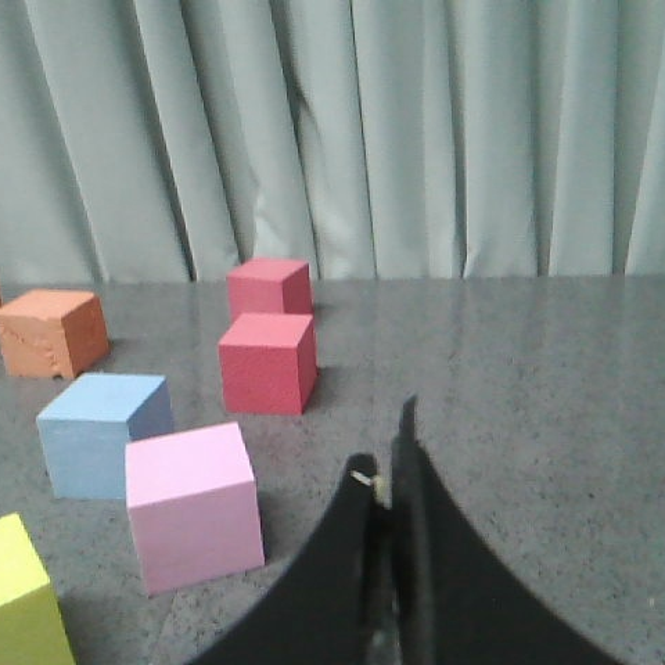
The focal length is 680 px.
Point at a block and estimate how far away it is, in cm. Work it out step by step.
Position in the image: (105, 412)
Endpoints: (105, 374), (105, 498)
Apparent span = 498 - 374 = 124 px
Physical span ≈ 8.0 cm
Depth = focal length · physical span / apparent span = 680 · 8.0 / 124 = 43.9 cm
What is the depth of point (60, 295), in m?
0.61
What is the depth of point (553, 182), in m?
0.77
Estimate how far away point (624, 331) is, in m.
0.66
